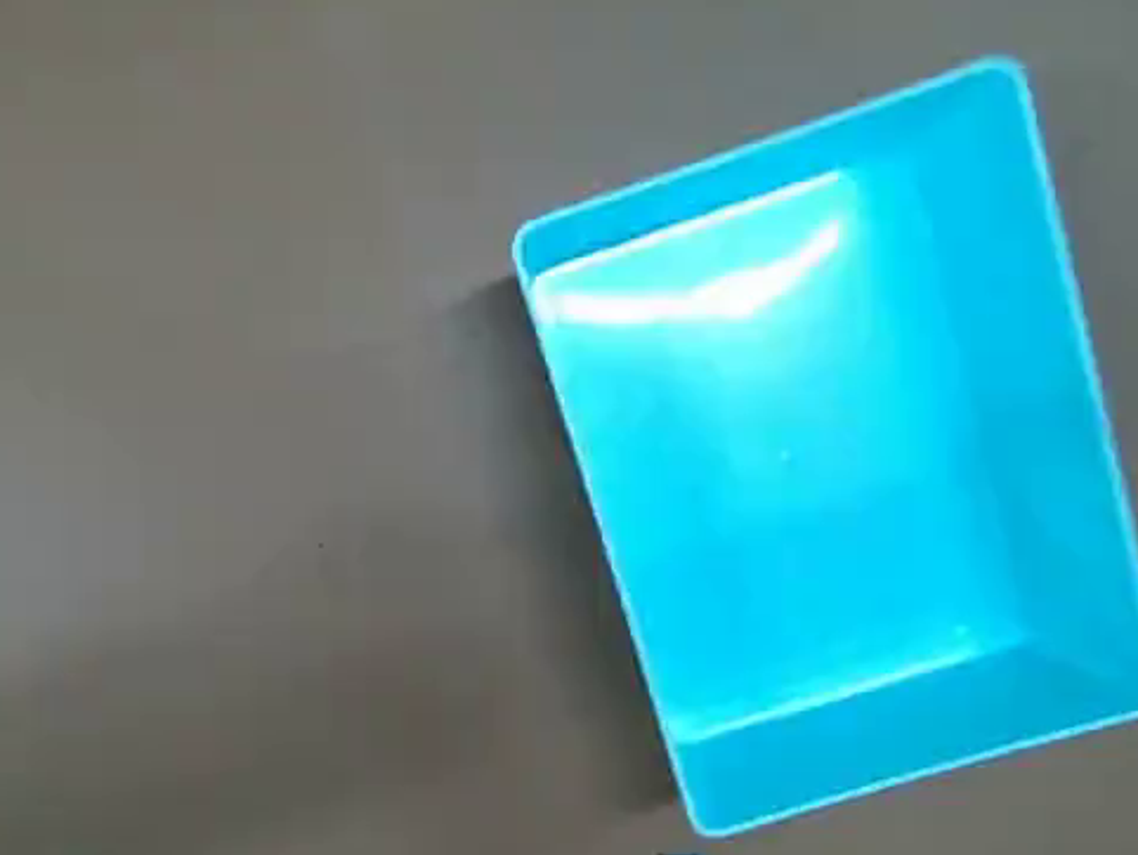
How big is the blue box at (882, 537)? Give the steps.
Actual span ≈ 32.5 cm
Edge pixels: (761, 143), (953, 766)
Apparent span = √((953 - 761)² + (766 - 143)²) = 652 px
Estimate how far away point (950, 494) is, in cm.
52.5
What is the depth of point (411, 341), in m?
0.528
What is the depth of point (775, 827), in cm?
56.0
